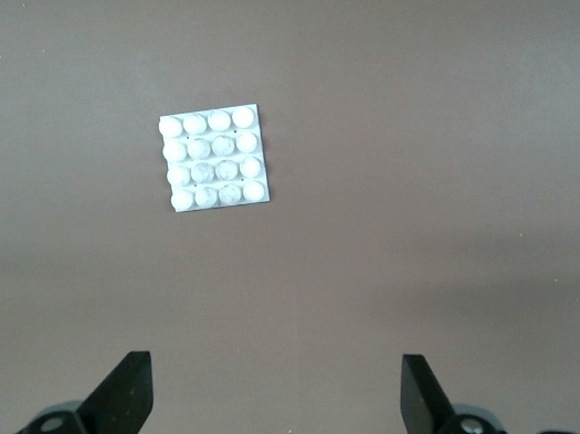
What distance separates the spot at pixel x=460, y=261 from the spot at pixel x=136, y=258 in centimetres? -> 44.4
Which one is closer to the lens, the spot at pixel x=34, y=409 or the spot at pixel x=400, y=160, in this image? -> spot at pixel x=400, y=160
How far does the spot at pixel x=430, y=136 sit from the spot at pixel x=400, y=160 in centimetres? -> 4.9
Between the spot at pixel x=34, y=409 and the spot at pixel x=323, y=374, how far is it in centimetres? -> 43.3
